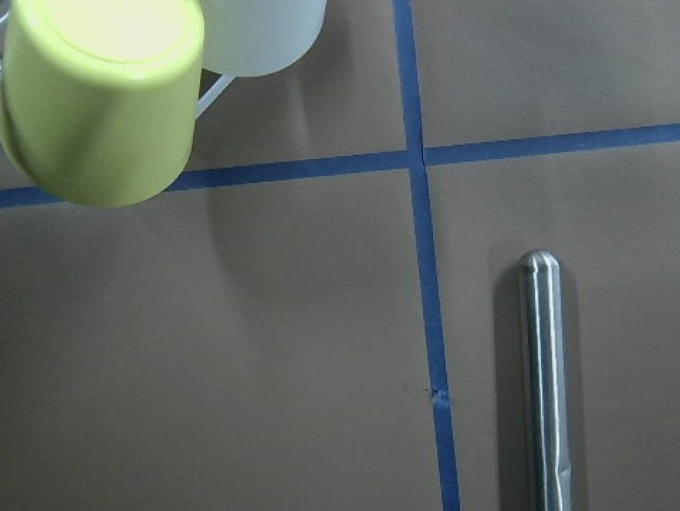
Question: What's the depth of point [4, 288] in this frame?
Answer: 36.6 cm

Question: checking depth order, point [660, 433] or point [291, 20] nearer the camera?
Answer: point [291, 20]

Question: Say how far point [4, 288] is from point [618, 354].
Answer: 33.8 cm

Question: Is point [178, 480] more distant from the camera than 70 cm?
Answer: no

